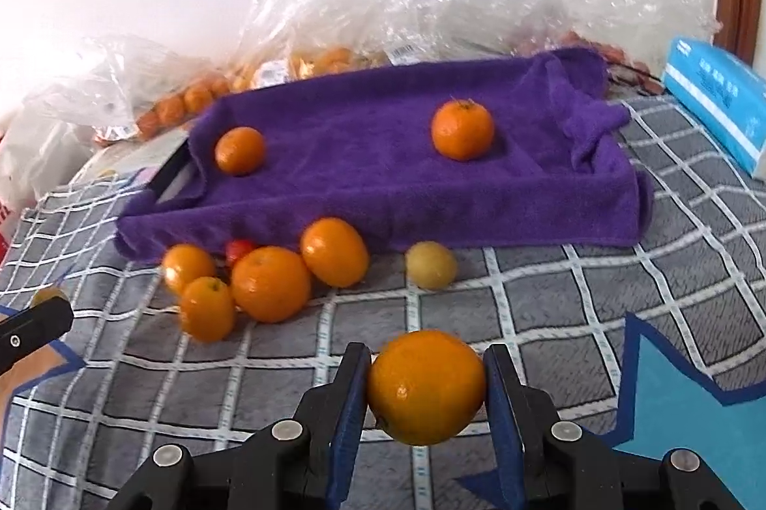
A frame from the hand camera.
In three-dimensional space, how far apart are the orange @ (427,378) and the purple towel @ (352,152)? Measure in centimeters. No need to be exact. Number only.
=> 23
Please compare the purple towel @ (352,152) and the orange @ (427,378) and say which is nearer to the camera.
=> orange
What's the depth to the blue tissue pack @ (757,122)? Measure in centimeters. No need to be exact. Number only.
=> 21
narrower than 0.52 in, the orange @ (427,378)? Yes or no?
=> no
